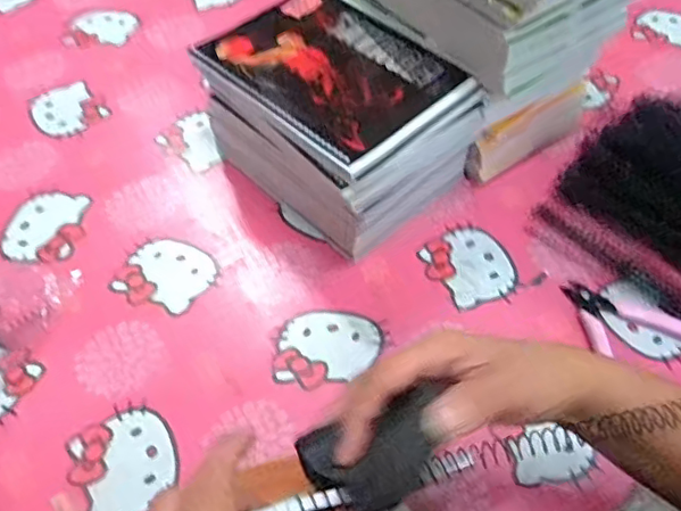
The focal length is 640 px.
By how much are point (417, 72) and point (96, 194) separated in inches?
12.71

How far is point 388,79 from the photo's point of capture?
1.751 ft

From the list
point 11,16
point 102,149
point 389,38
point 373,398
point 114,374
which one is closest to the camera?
point 373,398

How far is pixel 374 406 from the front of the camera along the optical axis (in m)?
0.304

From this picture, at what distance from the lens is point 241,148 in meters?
0.601

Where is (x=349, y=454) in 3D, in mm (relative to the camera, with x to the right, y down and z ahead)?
(5, 94, 300)

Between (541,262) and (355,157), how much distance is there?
0.656 feet

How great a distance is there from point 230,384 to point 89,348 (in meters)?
0.121

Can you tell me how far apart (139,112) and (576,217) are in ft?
1.500

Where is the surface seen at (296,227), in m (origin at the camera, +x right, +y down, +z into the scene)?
(-0.040, -0.025, 0.589)

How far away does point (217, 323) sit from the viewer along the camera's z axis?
53.4 centimetres

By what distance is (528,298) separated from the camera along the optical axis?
0.541 metres

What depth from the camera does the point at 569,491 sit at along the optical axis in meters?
0.446

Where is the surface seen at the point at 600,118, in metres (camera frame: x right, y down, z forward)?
(0.250, -0.130, 0.614)

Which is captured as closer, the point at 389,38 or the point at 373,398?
the point at 373,398

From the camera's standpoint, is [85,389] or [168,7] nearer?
[85,389]

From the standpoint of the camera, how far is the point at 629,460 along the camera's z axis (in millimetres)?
340

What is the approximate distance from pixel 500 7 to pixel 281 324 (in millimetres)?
294

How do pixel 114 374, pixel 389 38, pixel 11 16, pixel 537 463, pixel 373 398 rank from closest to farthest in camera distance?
pixel 373 398, pixel 537 463, pixel 114 374, pixel 389 38, pixel 11 16

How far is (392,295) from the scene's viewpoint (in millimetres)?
545

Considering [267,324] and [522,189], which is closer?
[267,324]

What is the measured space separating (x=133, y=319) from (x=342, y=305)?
174 millimetres

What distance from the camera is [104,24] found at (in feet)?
2.570
